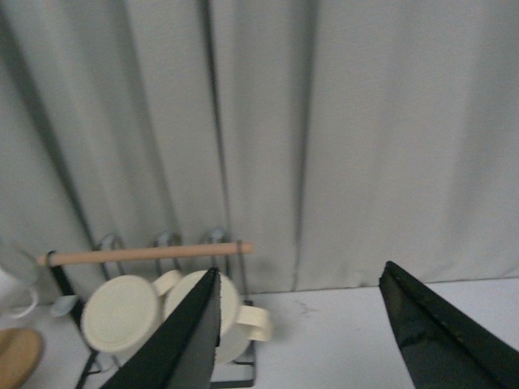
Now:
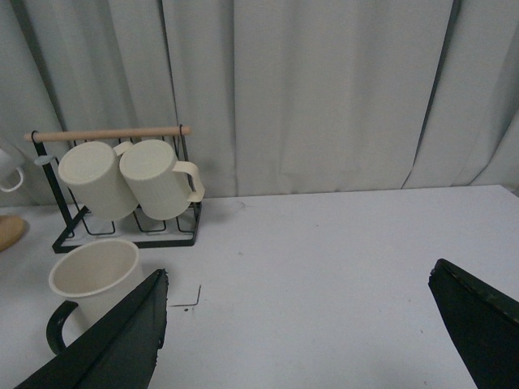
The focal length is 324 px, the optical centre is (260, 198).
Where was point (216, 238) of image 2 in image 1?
[280, 371]
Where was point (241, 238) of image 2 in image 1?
[313, 371]
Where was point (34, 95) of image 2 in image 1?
[49, 198]
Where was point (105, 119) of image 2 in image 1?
[138, 222]
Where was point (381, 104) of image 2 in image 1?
[494, 195]
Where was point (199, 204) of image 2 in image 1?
hidden
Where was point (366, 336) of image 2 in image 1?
out of view
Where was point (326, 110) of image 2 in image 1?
[420, 203]
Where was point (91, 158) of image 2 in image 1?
[125, 306]
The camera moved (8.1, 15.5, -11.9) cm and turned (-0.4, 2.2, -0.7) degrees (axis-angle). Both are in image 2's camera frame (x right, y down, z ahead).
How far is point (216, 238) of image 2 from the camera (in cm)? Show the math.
Same point in image 1: (280, 371)
Lens distortion: small
Corrected for the turn = (280, 371) rotated by (0.4, -2.2, 0.7) degrees = (265, 368)
Disparity in y = 368 - 238 = 130 px
Pixels from centre = 368 - 198 = 170 px
Depth = (focal length × move down - pixels from centre × move ahead) / disparity = (324 × 15.5 - 170 × (-11.9)) / 130 = (5022 - (-2023)) / 130 = 7045 / 130 = 54.2 cm
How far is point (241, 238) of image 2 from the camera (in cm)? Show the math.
Same point in image 1: (313, 371)
Lens distortion: small
Corrected for the turn = (313, 371) rotated by (0.4, -2.2, 0.7) degrees = (298, 368)
Disparity in y = 368 - 238 = 130 px
Pixels from centre = 368 - 198 = 170 px
Depth = (focal length × move down - pixels from centre × move ahead) / disparity = (324 × 15.5 - 170 × (-11.9)) / 130 = (5022 - (-2023)) / 130 = 7045 / 130 = 54.2 cm
